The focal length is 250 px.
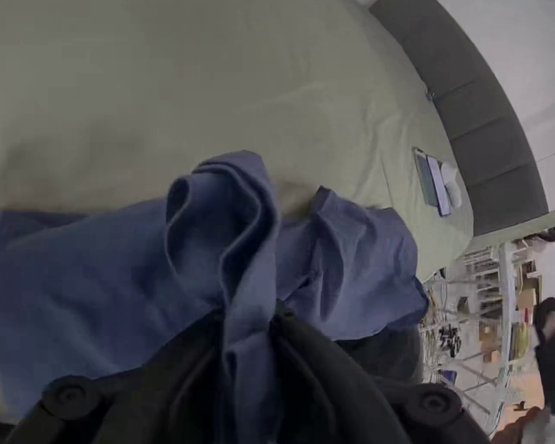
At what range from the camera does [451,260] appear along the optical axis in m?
0.537

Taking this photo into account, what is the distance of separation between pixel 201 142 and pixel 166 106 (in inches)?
1.73

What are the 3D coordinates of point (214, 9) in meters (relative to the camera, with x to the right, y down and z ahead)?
(-0.079, -0.282, 0.237)

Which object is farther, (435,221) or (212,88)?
(435,221)

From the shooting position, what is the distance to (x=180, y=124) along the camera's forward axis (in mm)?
180

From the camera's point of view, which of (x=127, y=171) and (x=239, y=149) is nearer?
(x=127, y=171)

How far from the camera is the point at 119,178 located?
14.3cm

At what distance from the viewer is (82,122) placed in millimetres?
130

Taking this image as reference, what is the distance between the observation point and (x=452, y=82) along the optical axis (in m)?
0.626

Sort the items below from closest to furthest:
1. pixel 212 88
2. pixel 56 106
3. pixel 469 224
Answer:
pixel 56 106 → pixel 212 88 → pixel 469 224

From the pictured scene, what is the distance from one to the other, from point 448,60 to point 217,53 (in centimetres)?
88.4

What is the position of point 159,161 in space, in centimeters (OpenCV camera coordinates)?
(-8.7, -4.4, 16.4)

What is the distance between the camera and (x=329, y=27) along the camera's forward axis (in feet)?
1.405

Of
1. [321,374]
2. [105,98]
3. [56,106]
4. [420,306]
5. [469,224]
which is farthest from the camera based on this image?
[469,224]

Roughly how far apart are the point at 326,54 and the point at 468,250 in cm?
69.4

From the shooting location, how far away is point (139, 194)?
0.150 metres

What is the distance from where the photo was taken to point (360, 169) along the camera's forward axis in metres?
0.331

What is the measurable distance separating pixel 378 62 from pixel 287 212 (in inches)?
22.32

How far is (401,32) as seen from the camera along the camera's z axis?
72.7 cm

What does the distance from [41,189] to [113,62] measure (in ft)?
0.419

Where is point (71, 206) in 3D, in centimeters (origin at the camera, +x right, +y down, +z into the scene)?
(-13.1, -0.7, 12.0)

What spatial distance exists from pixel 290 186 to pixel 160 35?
211mm

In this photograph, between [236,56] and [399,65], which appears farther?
[399,65]
